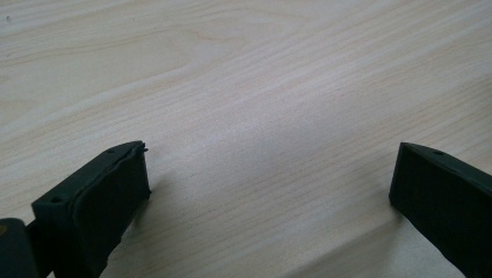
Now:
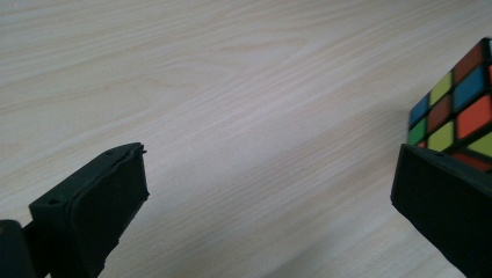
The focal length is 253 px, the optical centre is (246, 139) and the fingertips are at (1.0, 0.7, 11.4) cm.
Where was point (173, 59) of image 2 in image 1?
[217, 8]
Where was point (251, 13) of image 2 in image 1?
out of view
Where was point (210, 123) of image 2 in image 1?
[264, 87]
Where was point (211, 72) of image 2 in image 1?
[265, 24]
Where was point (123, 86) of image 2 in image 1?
[156, 37]
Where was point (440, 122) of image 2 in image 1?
out of view
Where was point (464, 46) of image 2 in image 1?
out of view
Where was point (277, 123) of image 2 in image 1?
[352, 91]
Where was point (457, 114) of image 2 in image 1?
out of view
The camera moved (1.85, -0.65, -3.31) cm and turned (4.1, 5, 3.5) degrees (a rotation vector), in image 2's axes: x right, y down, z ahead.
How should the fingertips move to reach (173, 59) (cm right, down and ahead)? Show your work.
Same point in image 1: (217, 8)
Lens distortion: small
With the camera's turn undone = (217, 8) rotated by (-4.1, -5, -3.5) degrees = (188, 31)
Parallax in y = 31 - 59 = -28 px
Pixels from centre = 31 - 139 = -108 px
Depth = (focal length * move down - pixels from centre * move ahead) / parallax = (253 * (-0.65) - (-108) * (-3.31)) / (-28) = (-164.45 - 357.48) / (-28) = -521.93 / (-28) = 18.6 cm
Right of the camera = (x - centre x) * depth / focal length = (173 - 246) * 18.6 / 253 = -5.4 cm
Down from the camera = (y - centre y) * depth / focal length = (59 - 139) * 18.6 / 253 = -5.9 cm
From the fingertips = (right, down, depth) - fingertips = (-5.4, -5.9, 18.6) - (1.0, 0.7, 11.4) = (-6.4, -6.6, 7.2) cm
Would closing now pinch that exact spot? no
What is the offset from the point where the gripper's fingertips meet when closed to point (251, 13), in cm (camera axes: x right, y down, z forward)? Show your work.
Same point in image 1: out of view, so can't triangulate
Estimated depth ≈ 21.2 cm
Right of the camera = (x - centre x) * depth / focal length = (251 - 246) * 21.2 / 253 = 0.4 cm
Down from the camera = (y - centre y) * depth / focal length = (13 - 139) * 21.2 / 253 = -10.6 cm
From the fingertips = (right, down, depth) - fingertips = (0.4, -10.6, 21.2) - (1.0, 0.7, 11.4) = (-0.6, -11.3, 9.8) cm
Would closing now pinch that exact spot? no
